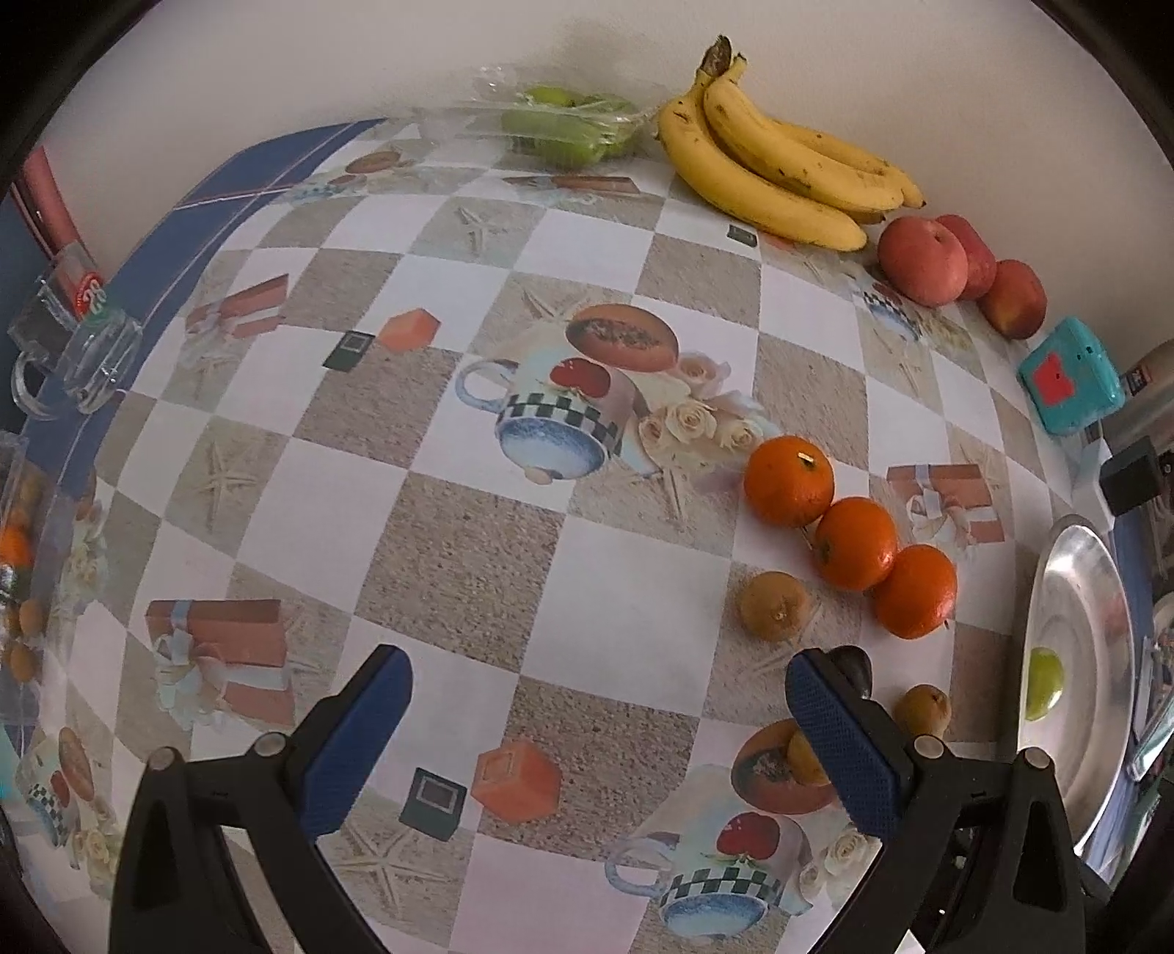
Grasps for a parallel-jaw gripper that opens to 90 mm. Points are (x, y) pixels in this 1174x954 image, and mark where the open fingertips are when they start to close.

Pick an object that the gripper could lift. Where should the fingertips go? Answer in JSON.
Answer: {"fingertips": [[745, 550], [781, 670]]}

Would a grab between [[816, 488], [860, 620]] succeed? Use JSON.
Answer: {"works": false, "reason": "finger_hits_object"}

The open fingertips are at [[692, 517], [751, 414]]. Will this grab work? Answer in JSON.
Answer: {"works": false, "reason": "slips"}

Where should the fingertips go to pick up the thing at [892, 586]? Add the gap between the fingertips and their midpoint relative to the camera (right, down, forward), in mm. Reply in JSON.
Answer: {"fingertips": [[828, 641], [897, 514]], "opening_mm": 73, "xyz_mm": [114, 23, 162]}

